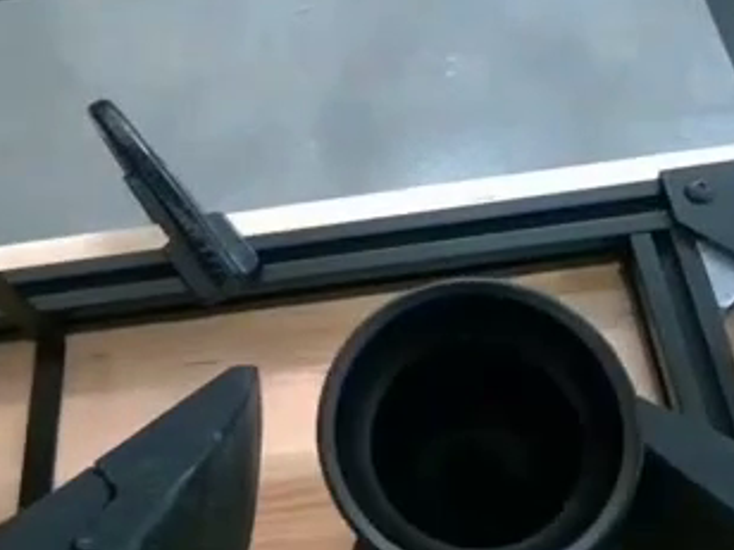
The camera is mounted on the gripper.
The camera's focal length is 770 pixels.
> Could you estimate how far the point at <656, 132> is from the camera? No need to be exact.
1.3 metres.
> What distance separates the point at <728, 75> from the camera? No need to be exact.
1.4 metres.
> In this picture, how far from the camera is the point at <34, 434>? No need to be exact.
0.3 metres.
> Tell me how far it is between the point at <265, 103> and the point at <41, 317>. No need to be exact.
1.2 metres.
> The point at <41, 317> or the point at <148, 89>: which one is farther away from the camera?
The point at <148, 89>.
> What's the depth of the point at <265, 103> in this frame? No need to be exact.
1.4 metres.
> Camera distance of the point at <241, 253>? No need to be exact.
0.3 metres.
